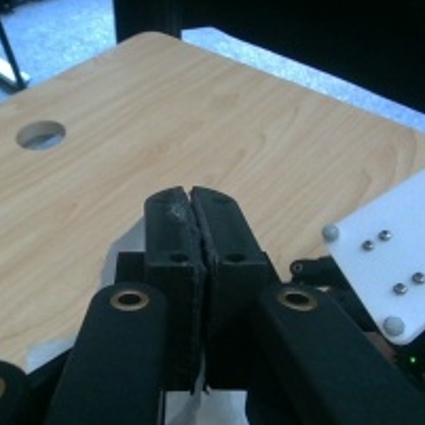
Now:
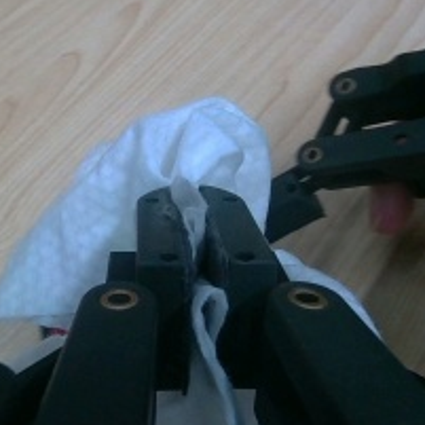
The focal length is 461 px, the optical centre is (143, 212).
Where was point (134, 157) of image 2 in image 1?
hidden
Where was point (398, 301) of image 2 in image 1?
hidden
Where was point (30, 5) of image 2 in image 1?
[114, 194]
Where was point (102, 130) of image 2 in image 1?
hidden
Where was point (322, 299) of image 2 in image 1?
on the gripper
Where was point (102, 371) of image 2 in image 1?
on the gripper
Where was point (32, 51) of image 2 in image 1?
[116, 226]
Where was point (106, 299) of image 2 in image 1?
on the gripper
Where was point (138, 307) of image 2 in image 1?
on the gripper
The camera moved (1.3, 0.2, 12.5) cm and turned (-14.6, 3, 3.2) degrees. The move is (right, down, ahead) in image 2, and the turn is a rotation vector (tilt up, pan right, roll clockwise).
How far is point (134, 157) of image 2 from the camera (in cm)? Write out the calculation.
In image 1: hidden, so can't triangulate
Depth by eye ~ 11.6 cm
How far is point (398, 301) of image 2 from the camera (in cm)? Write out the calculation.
In image 1: hidden, so can't triangulate
Depth by eye ~ 16.4 cm
